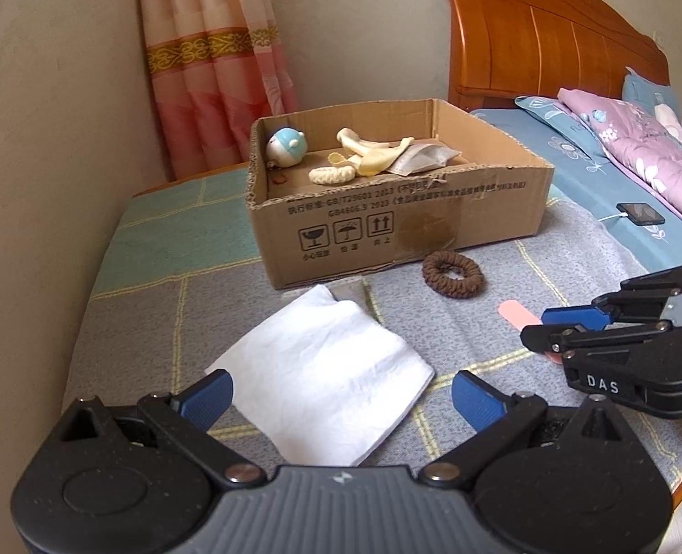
**Between point (354, 321) and point (101, 493), which is nearer the lens?
[a] point (354, 321) [b] point (101, 493)**
b

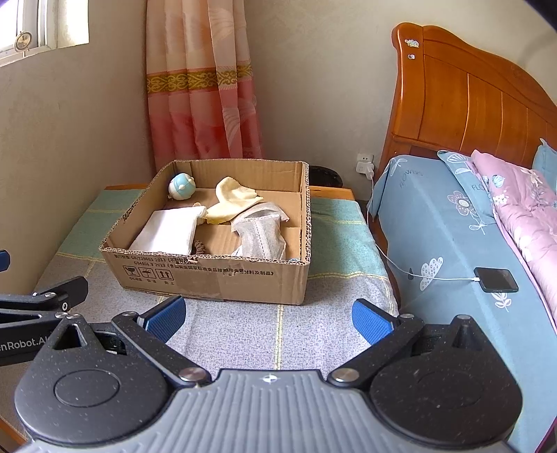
**Between point (190, 198) and point (67, 269), which is nearer the lens?
[a] point (67, 269) [b] point (190, 198)**
a

